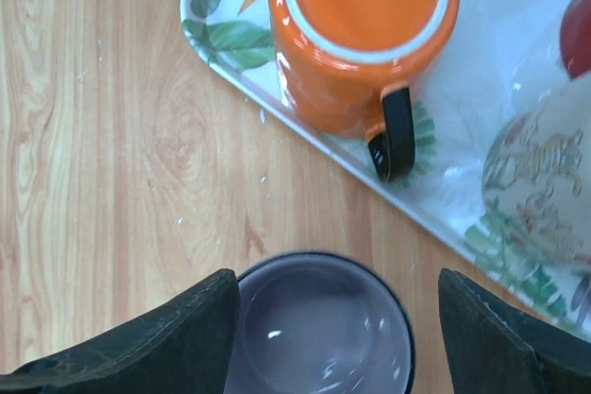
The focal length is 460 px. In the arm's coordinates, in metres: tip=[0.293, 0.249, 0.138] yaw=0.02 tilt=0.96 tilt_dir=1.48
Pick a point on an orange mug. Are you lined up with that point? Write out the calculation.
Orange mug: pixel (362, 28)
Where the gripper would land, going straight down: (304, 276)
Offset right in the picture ≈ 0.019 m
Offset up in the picture ≈ 0.104 m
Picture right, in the arm's axes = (cos(yaw), sin(yaw)) = (cos(0.02), sin(0.02)) = (1.000, 0.020)
Picture up, in the arm's axes = (-sin(yaw), cos(yaw)) = (-0.020, 1.000)
Move = offset right × picture right + offset up × picture up = 0.019 × (1.000, 0.020) + 0.104 × (-0.020, 1.000) = (0.017, 0.104) m
Target = tip + move = (0.293, 0.249) + (0.017, 0.104) = (0.310, 0.353) m
Length of the move = √(0.017² + 0.104²) = 0.105 m
Lined up (within 0.02 m)? 0.105 ≥ 0.02, so no
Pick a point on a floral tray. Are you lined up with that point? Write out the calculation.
Floral tray: pixel (512, 6)
Where the gripper would land, going straight down: (304, 276)
Offset right in the picture ≈ 0.130 m
Offset up in the picture ≈ 0.167 m
Picture right, in the arm's axes = (cos(yaw), sin(yaw)) = (cos(0.02), sin(0.02)) = (1.000, 0.020)
Picture up, in the arm's axes = (-sin(yaw), cos(yaw)) = (-0.020, 1.000)
Move = offset right × picture right + offset up × picture up = 0.130 × (1.000, 0.020) + 0.167 × (-0.020, 1.000) = (0.127, 0.170) m
Target = tip + move = (0.293, 0.249) + (0.127, 0.170) = (0.420, 0.419) m
Length of the move = √(0.127² + 0.170²) = 0.212 m
Lined up (within 0.02 m)? 0.212 ≥ 0.02, so no
